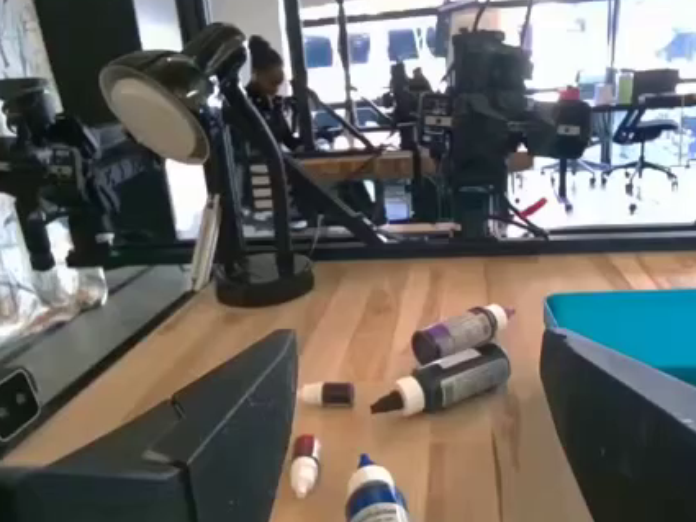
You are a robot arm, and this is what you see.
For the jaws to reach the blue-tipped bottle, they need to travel 1.3cm to the left, 16.4cm down and 12.5cm forward.
